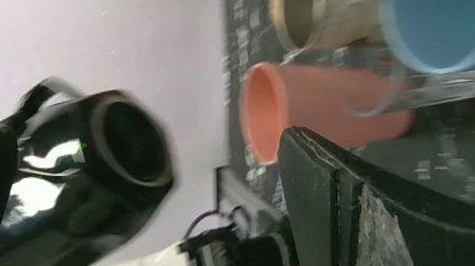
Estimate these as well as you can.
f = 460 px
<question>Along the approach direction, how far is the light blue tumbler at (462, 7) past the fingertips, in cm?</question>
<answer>11.4 centimetres</answer>
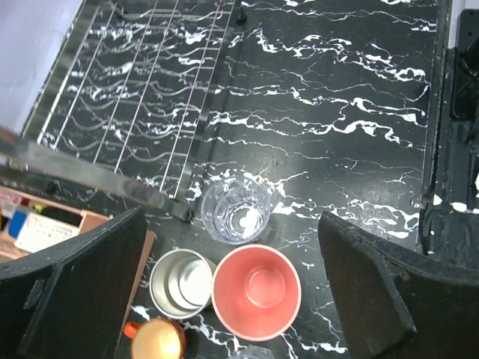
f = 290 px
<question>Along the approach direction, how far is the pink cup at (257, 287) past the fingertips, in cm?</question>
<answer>6.5 centimetres</answer>
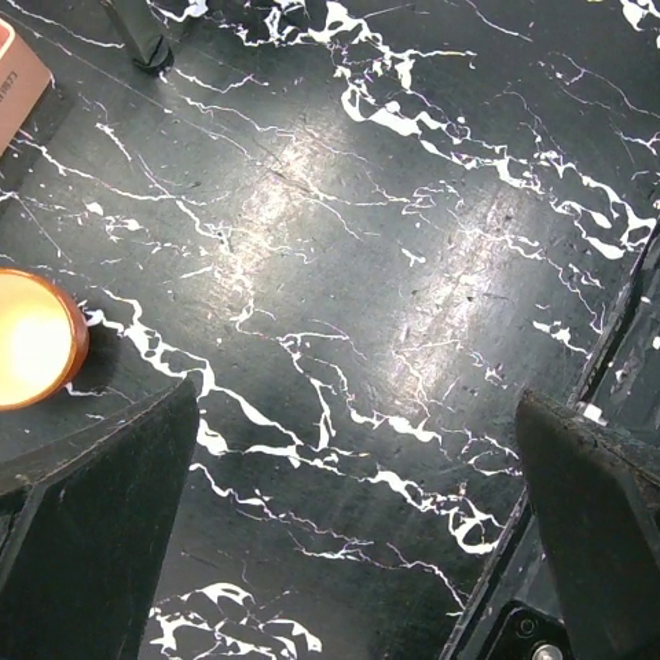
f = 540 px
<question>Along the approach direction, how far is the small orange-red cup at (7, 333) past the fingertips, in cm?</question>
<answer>7.9 centimetres</answer>
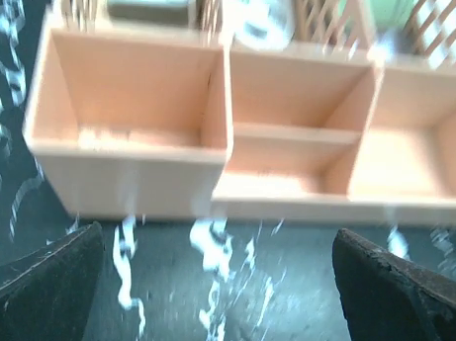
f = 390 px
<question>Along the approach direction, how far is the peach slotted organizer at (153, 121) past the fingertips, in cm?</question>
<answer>11.1 centimetres</answer>
